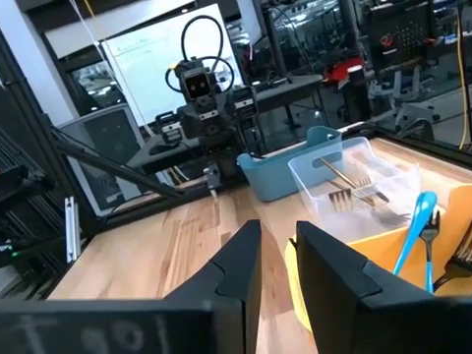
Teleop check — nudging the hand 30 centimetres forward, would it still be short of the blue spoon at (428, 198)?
No
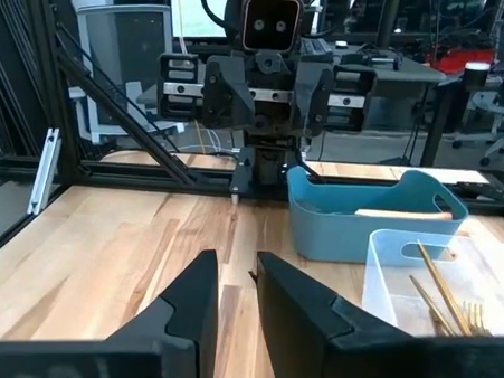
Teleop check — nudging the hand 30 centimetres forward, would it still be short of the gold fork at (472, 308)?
No
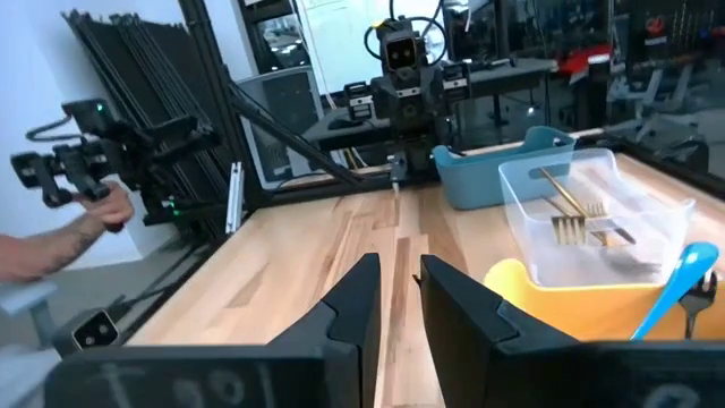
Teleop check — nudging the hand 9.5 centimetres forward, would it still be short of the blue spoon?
Yes
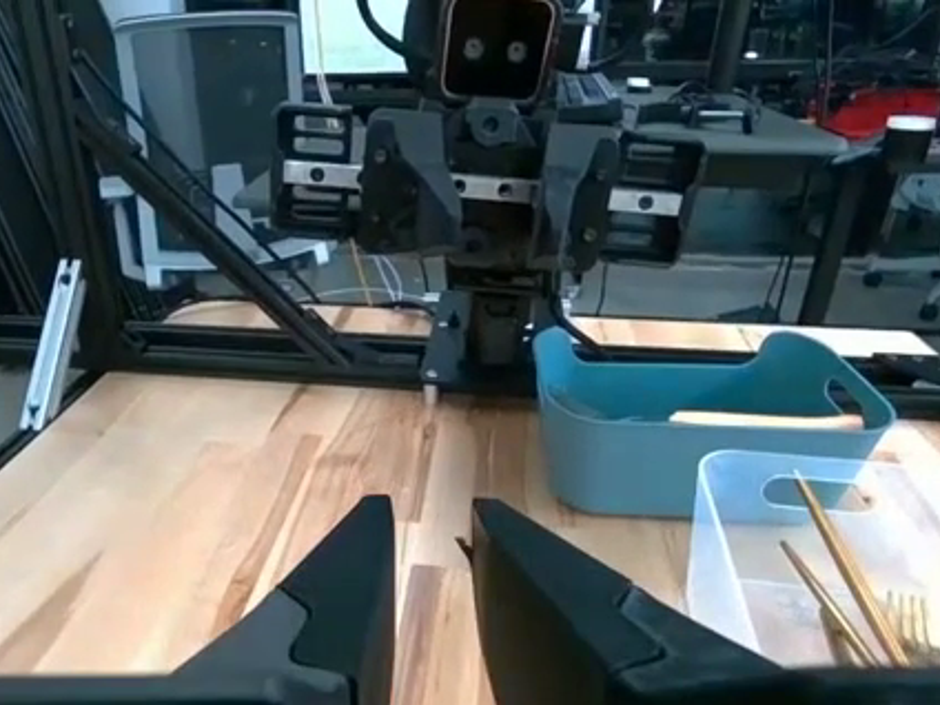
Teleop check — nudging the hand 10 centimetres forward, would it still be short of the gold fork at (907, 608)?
Yes
